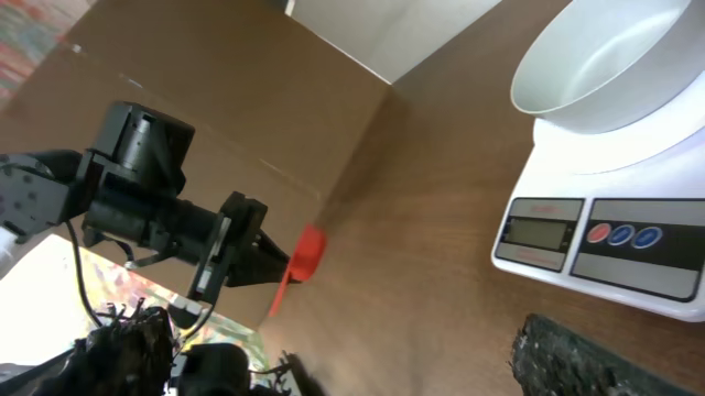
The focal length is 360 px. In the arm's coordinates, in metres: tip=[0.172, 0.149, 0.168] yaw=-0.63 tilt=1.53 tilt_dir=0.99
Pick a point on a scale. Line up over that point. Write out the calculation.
Scale: at (617, 209)
Spot straight below the gripper: below the image
Offset right in the image ≈ 0.066 m
Offset up in the image ≈ 0.127 m
Image right, in the arm's axes = (cos(yaw), sin(yaw)) = (cos(-0.63), sin(-0.63)) = (0.808, -0.589)
Image up, in the arm's axes = (-sin(yaw), cos(yaw)) = (0.589, 0.808)
Move = offset right · image right + offset up · image up = 0.066 · (0.808, -0.589) + 0.127 · (0.589, 0.808) = (0.128, 0.064) m
New position = tip + move = (0.172, 0.149) + (0.128, 0.064) = (0.300, 0.213) m
Length of the move = √(0.128² + 0.064²) = 0.143 m
Lined up already (within 0.02 m)? 0.143 ≥ 0.02, so no
